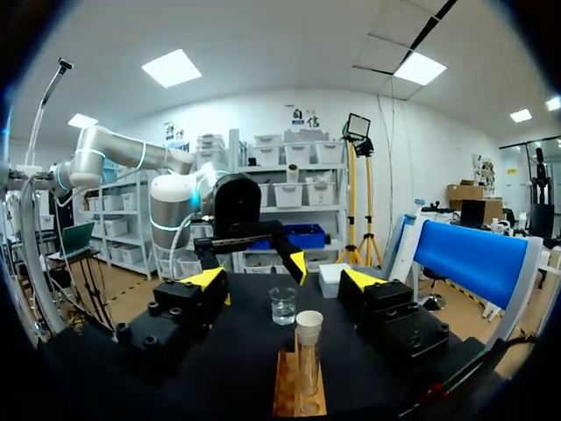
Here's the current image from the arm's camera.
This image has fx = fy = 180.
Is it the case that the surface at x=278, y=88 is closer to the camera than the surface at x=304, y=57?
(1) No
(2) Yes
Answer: 1
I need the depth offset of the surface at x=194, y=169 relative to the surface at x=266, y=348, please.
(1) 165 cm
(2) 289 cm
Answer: 1
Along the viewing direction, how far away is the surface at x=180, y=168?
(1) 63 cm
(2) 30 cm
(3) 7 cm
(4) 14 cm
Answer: 1
